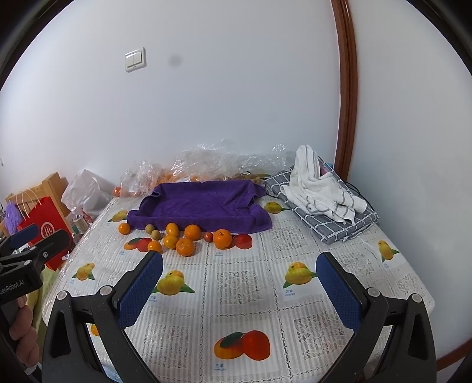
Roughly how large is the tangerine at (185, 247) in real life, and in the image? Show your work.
Real size: about 4.1 cm
Edge pixels: (176, 242), (193, 251)
Apparent size = sqrt((193 - 176)^2 + (251 - 242)^2) = 19 px
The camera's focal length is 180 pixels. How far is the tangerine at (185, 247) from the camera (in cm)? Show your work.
Distance = focal length * real size / apparent size = 180 * 4.1 / 19 = 38.8 cm
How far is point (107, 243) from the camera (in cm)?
39.7
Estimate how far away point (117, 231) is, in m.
0.446
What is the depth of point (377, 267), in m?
0.293
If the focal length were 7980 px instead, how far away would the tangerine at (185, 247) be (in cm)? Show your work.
Distance = focal length * real size / apparent size = 7980 * 4.1 / 19 = 1722.0 cm
